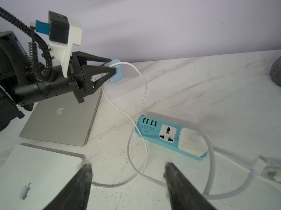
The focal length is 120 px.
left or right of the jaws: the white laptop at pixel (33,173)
left
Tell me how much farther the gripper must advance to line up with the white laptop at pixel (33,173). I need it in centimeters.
about 16.7 cm
